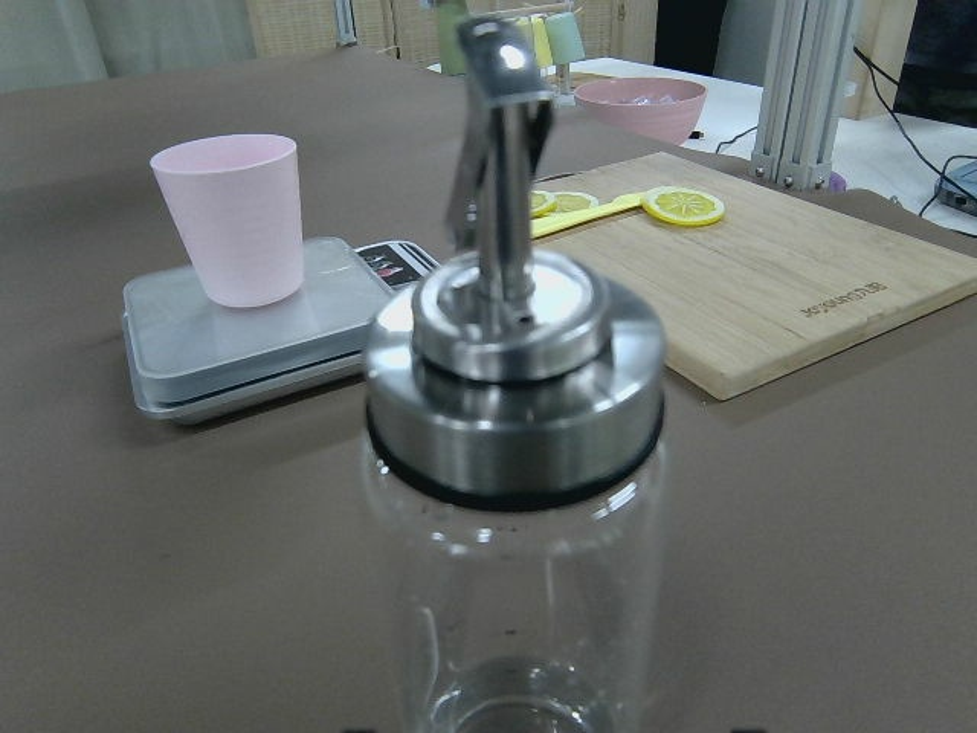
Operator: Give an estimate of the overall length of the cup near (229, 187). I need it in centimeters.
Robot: Around 10.2 cm, longest side.
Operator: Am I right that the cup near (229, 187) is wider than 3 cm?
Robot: Yes
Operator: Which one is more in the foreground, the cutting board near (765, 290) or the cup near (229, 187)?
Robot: The cup sits closer.
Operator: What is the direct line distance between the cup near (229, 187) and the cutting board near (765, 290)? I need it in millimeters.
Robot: Somewhere around 320 mm.
